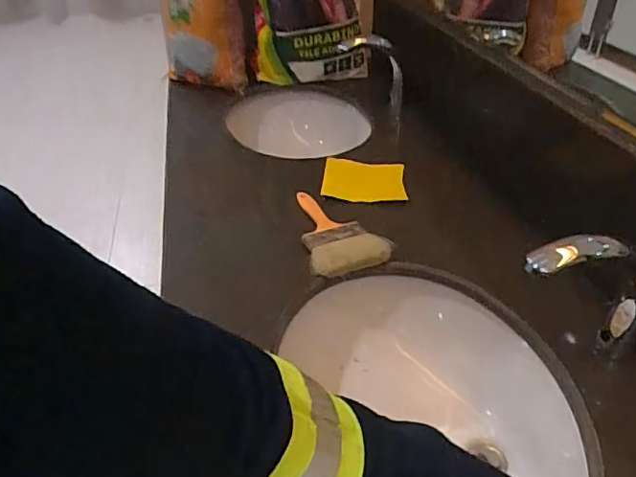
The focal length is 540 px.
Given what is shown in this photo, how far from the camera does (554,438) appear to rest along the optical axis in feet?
2.431

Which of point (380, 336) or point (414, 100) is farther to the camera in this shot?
point (414, 100)

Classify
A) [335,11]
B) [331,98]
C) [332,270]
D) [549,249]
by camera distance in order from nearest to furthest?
[549,249]
[332,270]
[335,11]
[331,98]

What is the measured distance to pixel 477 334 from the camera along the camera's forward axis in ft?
2.604

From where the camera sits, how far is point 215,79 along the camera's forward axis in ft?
4.349

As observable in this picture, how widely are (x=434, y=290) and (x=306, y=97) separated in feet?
2.598

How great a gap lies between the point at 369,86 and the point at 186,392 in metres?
1.263

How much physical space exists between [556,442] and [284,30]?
3.500 feet

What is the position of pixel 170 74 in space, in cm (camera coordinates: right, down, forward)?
(-37.3, -41.8, 138.5)

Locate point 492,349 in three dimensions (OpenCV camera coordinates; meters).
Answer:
(0.259, 0.164, 0.788)

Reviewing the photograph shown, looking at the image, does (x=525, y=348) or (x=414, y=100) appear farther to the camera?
(x=414, y=100)

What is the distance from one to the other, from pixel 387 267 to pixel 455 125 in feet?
2.721

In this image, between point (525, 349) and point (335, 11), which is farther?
point (335, 11)

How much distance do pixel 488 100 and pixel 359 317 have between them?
82.1 centimetres

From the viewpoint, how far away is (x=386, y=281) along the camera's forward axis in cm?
80.3

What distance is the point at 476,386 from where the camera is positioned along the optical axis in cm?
79.3

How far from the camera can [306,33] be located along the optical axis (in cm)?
126.7

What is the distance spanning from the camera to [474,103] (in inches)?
54.36

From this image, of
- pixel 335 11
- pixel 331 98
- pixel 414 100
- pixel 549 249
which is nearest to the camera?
pixel 549 249

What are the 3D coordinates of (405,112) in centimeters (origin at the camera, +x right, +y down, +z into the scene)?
(25.0, -35.8, 152.3)

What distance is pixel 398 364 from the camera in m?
0.812

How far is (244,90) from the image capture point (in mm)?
1346

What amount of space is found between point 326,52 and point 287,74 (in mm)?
124
